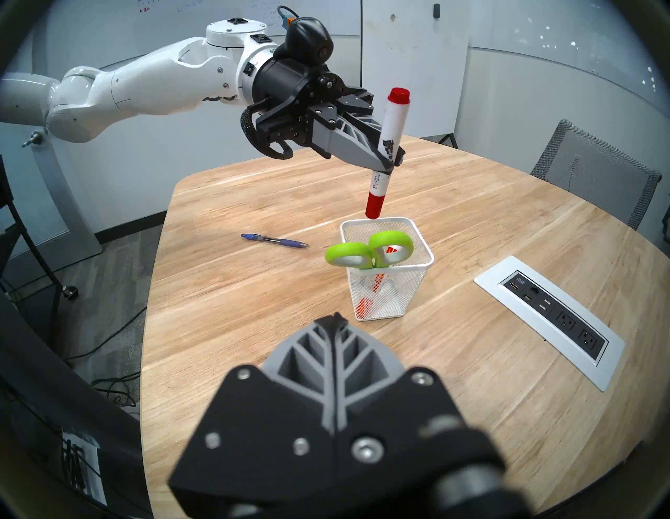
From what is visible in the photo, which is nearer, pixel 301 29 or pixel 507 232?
pixel 301 29

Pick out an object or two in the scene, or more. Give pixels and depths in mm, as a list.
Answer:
- scissors [369, 250]: 216 mm
- pen holder [422, 270]: 271 mm
- white marker [387, 145]: 210 mm

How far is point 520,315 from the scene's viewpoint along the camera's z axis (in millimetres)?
336

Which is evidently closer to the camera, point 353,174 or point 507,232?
point 507,232

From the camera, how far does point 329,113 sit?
22.2cm

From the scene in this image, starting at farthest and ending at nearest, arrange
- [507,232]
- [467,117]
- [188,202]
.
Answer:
[467,117]
[188,202]
[507,232]

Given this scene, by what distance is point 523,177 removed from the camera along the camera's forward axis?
2.363 feet

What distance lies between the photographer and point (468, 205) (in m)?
0.581

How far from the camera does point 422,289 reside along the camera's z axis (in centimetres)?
38.3

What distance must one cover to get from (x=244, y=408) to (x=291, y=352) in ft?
0.093

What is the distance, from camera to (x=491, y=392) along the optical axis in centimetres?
25.8

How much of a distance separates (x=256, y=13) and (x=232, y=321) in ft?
6.755

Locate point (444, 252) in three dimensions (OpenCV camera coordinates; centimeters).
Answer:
(20.4, 0.0, 45.0)

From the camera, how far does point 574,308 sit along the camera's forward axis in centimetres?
33.6

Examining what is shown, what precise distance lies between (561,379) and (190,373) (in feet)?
1.501

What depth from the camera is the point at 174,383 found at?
0.903 feet

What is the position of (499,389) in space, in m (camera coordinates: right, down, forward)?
(0.193, 0.157, 0.260)

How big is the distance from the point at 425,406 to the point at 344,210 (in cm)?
52.9
